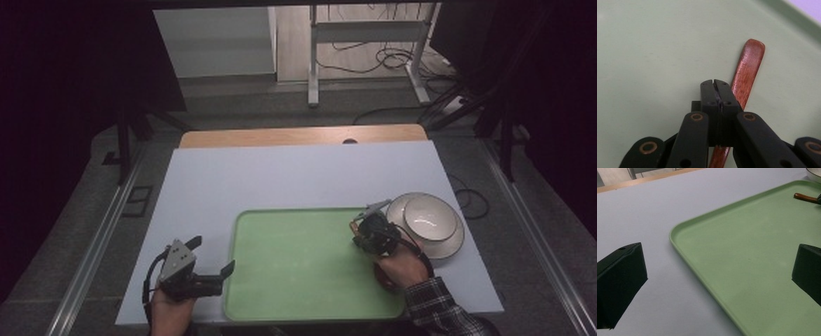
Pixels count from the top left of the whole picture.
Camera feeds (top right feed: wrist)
[request] Which lies at the greater depth: pixel [706, 124] or pixel [812, 28]?
[reply] Pixel [812, 28].
[request] How do pixel [701, 123] and the reddish-brown wooden handle at [747, 59] compare, which is closer to the camera?
[reply] Pixel [701, 123].
[request] Seen from the camera, which is farther off, pixel [603, 132] or pixel [726, 108]?
[reply] Pixel [603, 132].
[request] Checking: how far is pixel [805, 85] from my camera right now? Roughly is fine.
[reply] 0.12 metres.
[request] Estimate depth: pixel [798, 63]. Roughly is fine.
[reply] 0.12 metres.
[request] How far is it from the reddish-brown wooden handle at [747, 59] over to pixel [812, 28]? Roughly is fine.
[reply] 0.06 metres.
